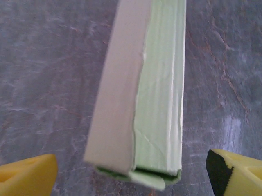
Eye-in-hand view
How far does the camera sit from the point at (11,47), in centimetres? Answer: 23.2 centimetres
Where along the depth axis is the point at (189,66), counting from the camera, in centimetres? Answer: 20.6 centimetres
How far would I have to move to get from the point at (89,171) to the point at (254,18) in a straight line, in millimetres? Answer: 298 millimetres
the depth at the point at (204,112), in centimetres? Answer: 18.3 centimetres
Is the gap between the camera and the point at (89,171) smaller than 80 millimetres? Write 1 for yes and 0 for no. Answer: 0
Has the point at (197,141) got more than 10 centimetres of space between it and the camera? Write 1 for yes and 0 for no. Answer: 1
